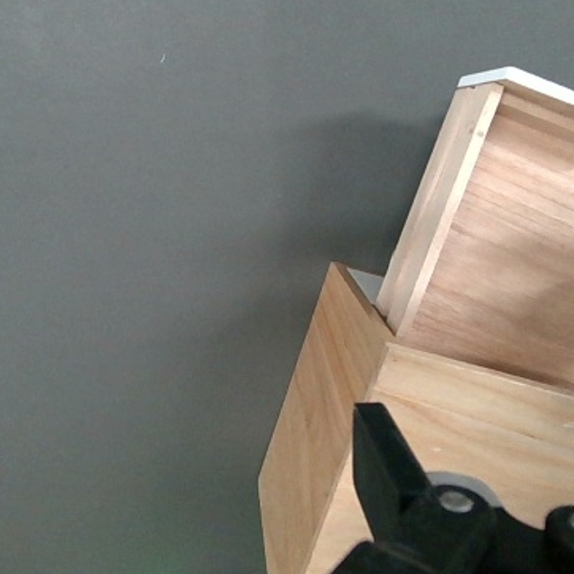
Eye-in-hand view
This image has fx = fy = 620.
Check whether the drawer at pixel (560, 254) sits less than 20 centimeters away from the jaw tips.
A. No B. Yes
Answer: A.
